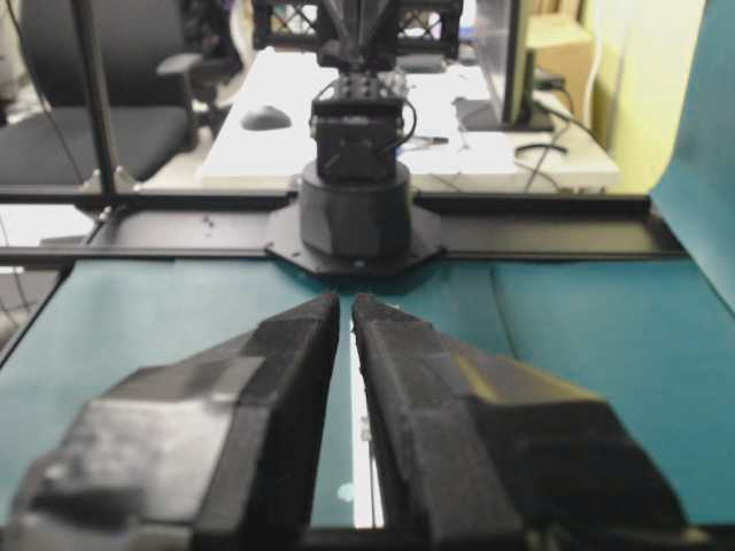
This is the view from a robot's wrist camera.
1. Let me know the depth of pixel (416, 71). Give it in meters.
around 1.668 m
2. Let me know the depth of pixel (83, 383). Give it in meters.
around 0.649 m
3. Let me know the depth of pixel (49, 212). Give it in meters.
around 1.004 m
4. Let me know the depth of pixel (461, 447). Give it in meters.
around 0.079 m
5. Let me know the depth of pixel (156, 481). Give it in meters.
around 0.078 m
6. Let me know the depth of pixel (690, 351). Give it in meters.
around 0.699 m
